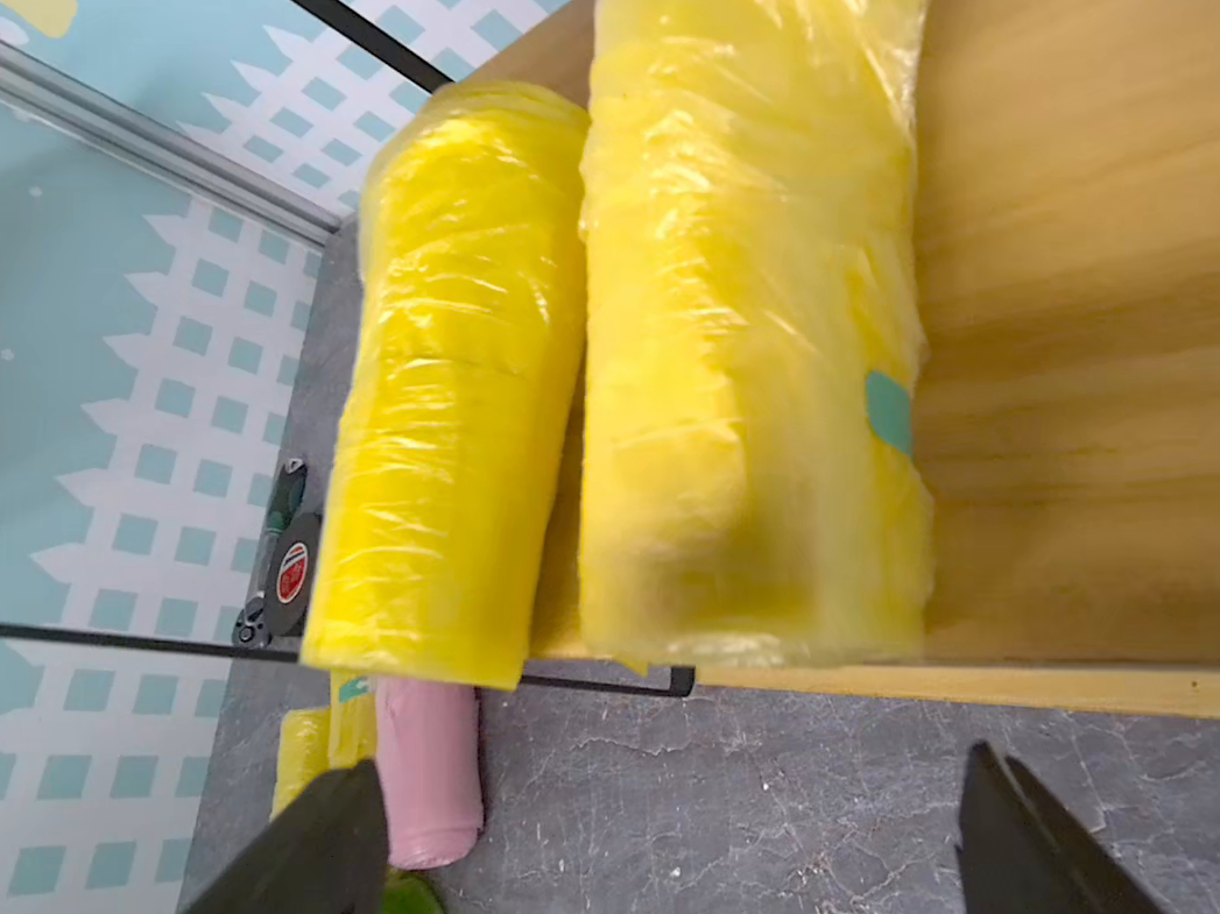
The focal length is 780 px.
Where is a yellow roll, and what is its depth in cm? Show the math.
Position in the image: (471, 249)
Endpoints: (418, 677), (497, 82)
Size in pixels = sqrt((497 - 418)^2 + (677 - 82)^2) = 600 px
Real size ≈ 12.7 cm
Depth = focal length * real size / size in pixels = 780 * 12.7 / 600 = 16.5 cm
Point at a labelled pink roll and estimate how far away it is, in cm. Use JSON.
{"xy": [424, 715], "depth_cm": 41.6}
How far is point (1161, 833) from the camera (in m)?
0.236
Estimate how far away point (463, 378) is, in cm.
16.4
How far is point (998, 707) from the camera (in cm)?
27.5
